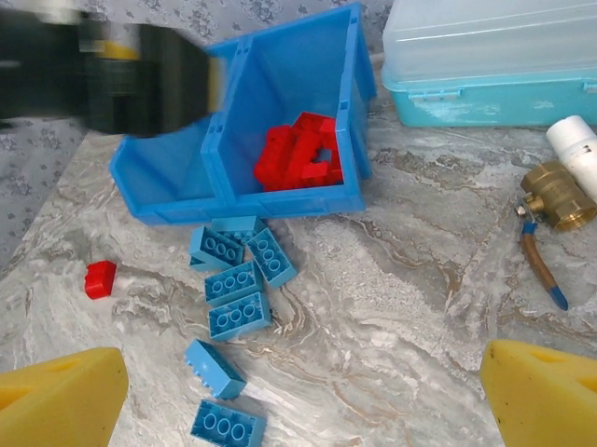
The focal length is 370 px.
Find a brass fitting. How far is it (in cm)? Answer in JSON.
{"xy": [556, 196], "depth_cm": 31.2}
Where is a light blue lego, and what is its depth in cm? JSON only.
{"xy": [218, 376], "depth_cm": 34.5}
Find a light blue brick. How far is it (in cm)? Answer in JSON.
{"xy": [247, 314], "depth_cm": 38.2}
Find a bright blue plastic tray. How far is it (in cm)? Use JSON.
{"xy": [189, 176], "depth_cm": 55.4}
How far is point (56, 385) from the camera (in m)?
0.07
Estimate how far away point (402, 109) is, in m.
0.42
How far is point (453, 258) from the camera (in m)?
0.35
